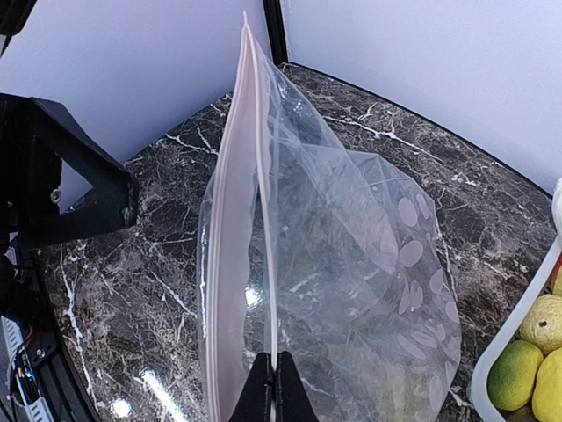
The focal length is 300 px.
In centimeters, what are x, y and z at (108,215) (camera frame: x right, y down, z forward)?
(-5.1, 0.1, 8.4)

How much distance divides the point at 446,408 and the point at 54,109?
404 millimetres

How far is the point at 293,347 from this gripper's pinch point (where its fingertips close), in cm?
23.6

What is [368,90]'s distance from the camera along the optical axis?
601 mm

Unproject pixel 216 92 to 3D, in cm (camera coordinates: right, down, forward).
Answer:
(-13.2, -27.7, 65.8)

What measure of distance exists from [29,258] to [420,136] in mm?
748

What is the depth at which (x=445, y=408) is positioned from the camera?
0.24m

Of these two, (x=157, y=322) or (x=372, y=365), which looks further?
(x=157, y=322)

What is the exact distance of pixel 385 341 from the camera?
0.977ft

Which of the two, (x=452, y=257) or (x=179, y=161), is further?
(x=179, y=161)

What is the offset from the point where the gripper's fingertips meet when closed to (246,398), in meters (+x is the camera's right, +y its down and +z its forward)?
(-0.007, -0.005, -0.028)

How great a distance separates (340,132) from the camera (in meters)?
0.51

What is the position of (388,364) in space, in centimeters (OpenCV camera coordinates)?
(12.6, 16.6, 28.2)

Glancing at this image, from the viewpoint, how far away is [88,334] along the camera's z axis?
344 millimetres

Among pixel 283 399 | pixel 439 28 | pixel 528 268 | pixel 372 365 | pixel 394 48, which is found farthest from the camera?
pixel 394 48

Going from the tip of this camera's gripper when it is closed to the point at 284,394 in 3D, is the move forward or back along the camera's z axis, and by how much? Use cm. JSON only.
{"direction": "back", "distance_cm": 2.6}

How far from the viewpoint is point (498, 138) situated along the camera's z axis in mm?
424

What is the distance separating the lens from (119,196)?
8.2 cm

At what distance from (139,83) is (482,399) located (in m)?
0.69

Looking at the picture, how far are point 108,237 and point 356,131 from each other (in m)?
0.46

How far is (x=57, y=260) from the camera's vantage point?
428 mm

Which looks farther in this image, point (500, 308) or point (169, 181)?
point (169, 181)

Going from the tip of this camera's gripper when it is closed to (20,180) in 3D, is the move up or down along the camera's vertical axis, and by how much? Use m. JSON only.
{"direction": "up", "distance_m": 0.065}

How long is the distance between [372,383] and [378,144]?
14.36 inches

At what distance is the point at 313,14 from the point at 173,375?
2.339ft

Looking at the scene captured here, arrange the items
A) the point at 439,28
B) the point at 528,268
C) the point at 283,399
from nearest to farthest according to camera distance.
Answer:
the point at 283,399 → the point at 528,268 → the point at 439,28

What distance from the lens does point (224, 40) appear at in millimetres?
597
